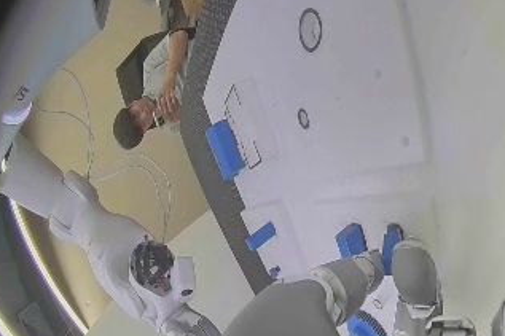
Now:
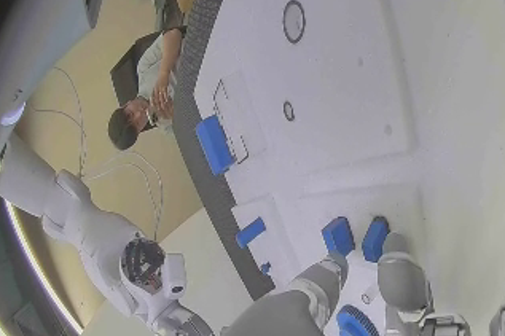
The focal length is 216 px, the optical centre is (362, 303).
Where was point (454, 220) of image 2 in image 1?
[468, 229]
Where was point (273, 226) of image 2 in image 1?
[284, 231]
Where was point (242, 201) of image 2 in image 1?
[252, 205]
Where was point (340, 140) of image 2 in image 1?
[355, 149]
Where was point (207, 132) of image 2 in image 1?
[218, 137]
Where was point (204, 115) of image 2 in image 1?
[214, 119]
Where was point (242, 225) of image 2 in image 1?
[252, 229]
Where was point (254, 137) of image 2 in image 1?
[267, 143]
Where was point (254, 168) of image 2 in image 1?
[265, 173]
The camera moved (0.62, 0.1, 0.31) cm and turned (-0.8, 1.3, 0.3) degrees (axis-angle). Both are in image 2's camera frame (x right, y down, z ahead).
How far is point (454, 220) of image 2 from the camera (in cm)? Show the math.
Same point in image 1: (468, 229)
Lens distortion: too large to triangulate
Estimated depth ~ 10.4 cm
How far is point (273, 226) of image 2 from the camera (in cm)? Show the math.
Same point in image 1: (284, 231)
Lens distortion: too large to triangulate
Estimated depth ~ 23.6 cm
